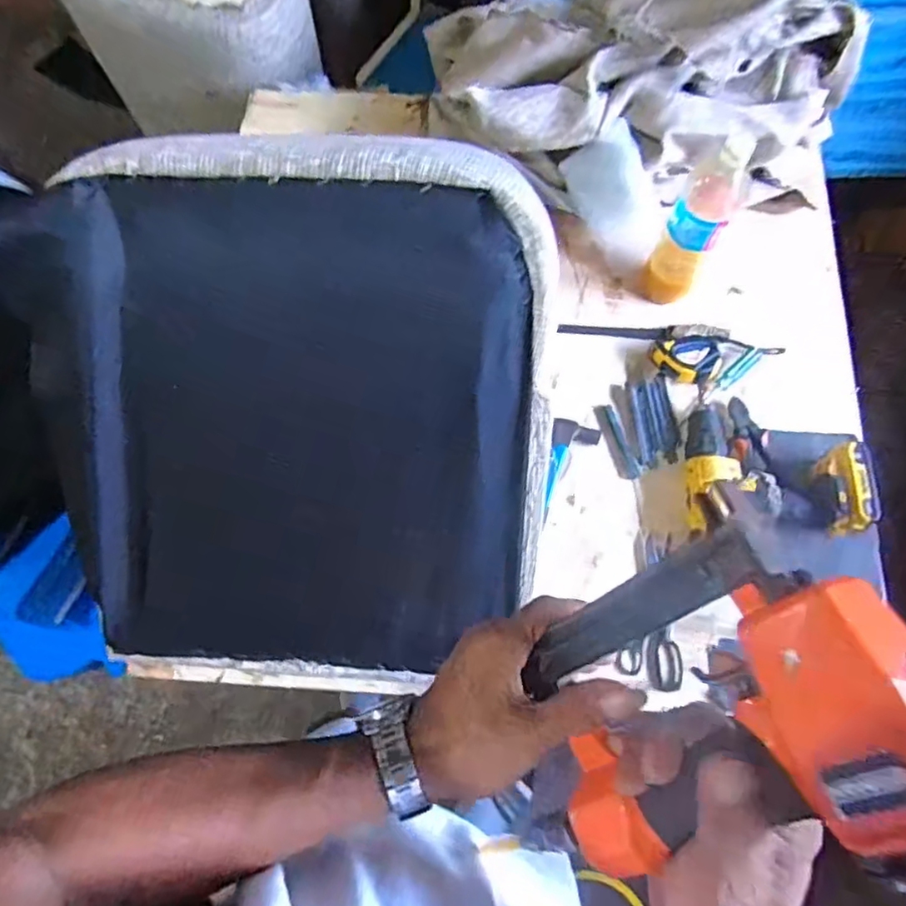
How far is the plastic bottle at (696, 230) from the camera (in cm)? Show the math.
Edges: (745, 135), (655, 304)
Physical size ≈ 25.6 cm
Size in the image = √((745 − 655)² + (304 − 135)²) = 191 px
Focal length ≈ 630 px
Depth = focal length × physical size / size in the image = 630 × 25.6 / 191 = 84.4 cm
